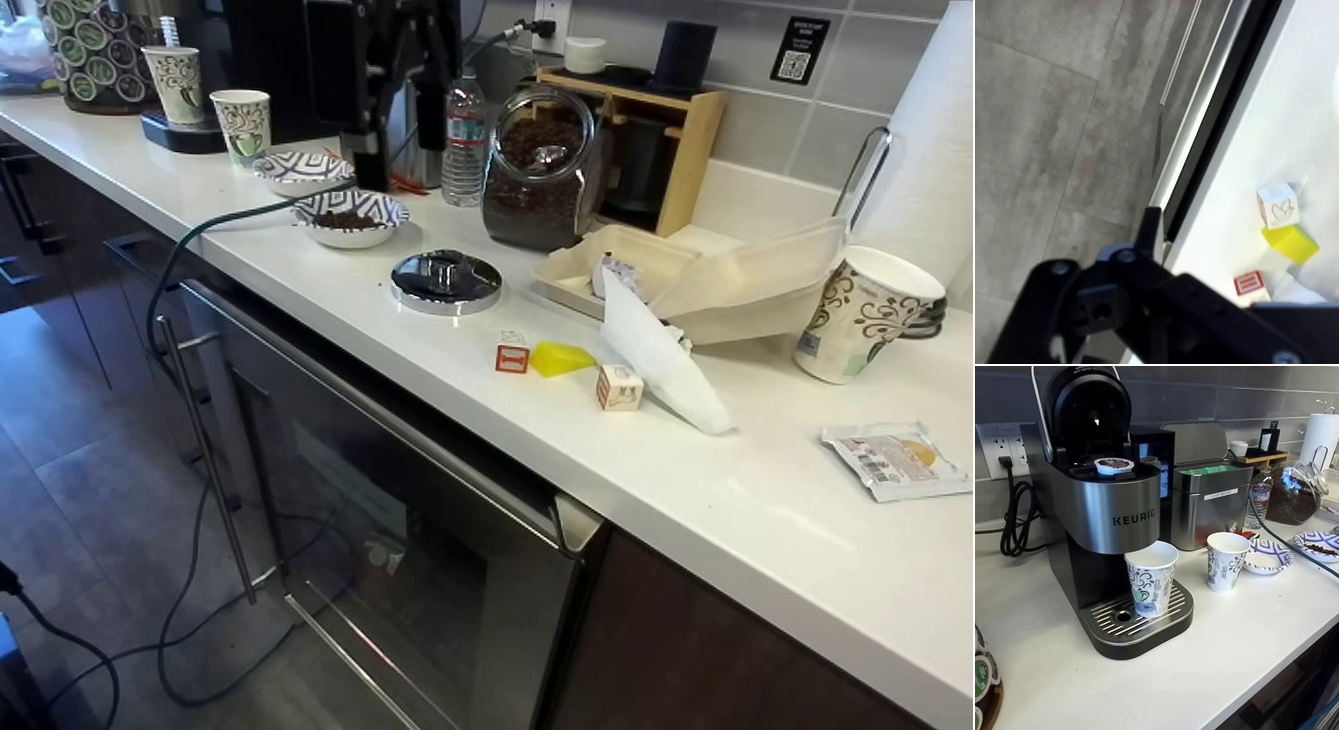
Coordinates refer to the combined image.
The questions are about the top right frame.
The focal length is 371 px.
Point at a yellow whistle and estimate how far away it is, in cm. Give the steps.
Position in the image: (1290, 243)
Edge pixels: (1278, 252), (1300, 228)
Span in the image = sqrt((1300 - 1278)**2 + (252 - 228)**2) = 33 px
Physical span ~ 3.2 cm
Distance = focal length * physical span / span in the image = 371 * 3.2 / 33 = 36.0 cm
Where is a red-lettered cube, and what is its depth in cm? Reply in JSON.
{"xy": [1248, 283], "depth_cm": 38.0}
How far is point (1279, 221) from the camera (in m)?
0.34
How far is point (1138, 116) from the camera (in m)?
1.18
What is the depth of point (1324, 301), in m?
0.35
